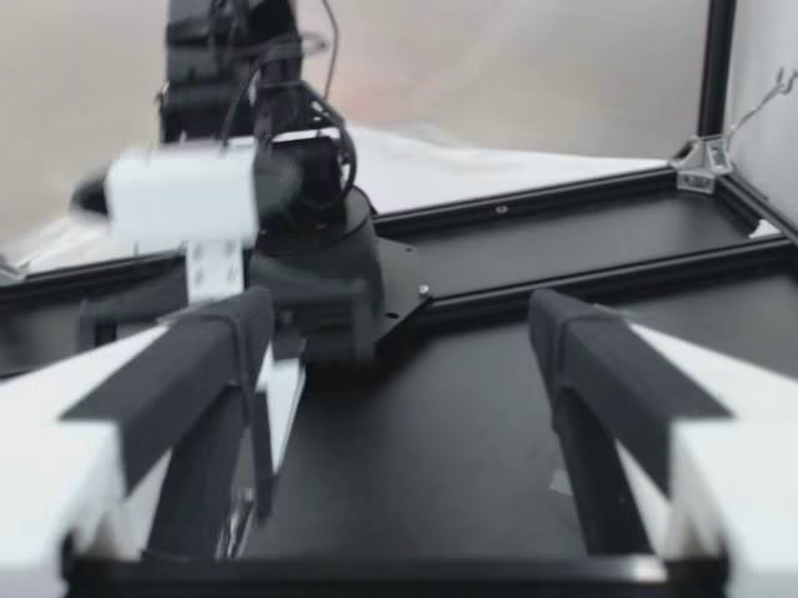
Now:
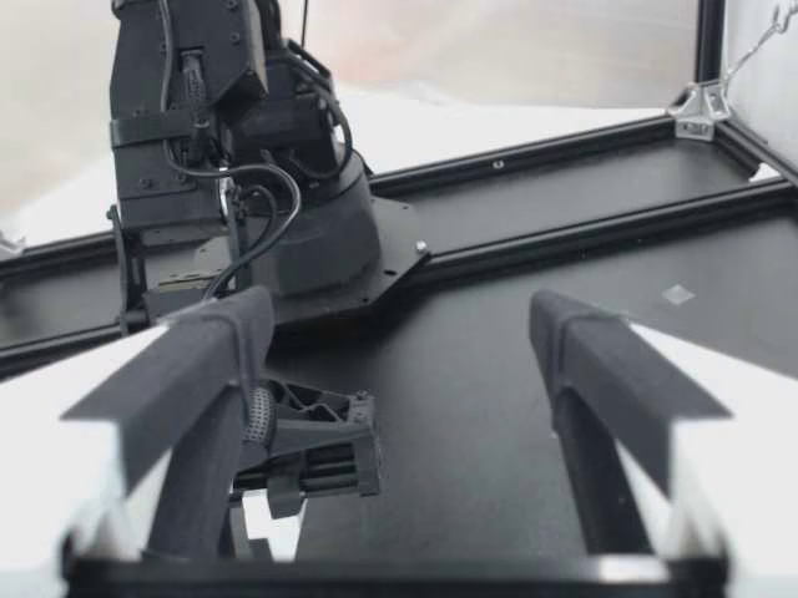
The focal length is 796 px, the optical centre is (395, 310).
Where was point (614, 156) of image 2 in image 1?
[616, 205]
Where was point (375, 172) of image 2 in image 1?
[380, 212]
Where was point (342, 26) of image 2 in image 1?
[352, 67]
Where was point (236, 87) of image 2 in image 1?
moved
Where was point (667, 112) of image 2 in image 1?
[669, 164]
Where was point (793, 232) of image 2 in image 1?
[792, 290]
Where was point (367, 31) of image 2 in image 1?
[376, 73]
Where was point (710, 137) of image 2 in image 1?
[711, 190]
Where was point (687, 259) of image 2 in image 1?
[687, 312]
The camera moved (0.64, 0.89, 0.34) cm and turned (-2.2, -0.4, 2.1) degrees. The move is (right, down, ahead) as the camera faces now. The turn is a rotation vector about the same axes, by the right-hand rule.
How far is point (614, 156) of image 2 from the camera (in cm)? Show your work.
In image 1: (616, 205)
Lens distortion: small
Without the rotation = (616, 205) rotated by (2.2, 0.4, -2.1) degrees = (619, 165)
Parallax in y = 165 − 156 = 9 px, too small to triangulate
Estimated depth ≈ 80.0 cm
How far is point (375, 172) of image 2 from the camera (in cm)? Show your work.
In image 1: (380, 212)
Lens distortion: small
Without the rotation = (380, 212) rotated by (2.2, 0.4, -2.1) degrees = (381, 181)
Parallax in y = 181 − 172 = 9 px, too small to triangulate
Estimated depth ≈ 84.0 cm
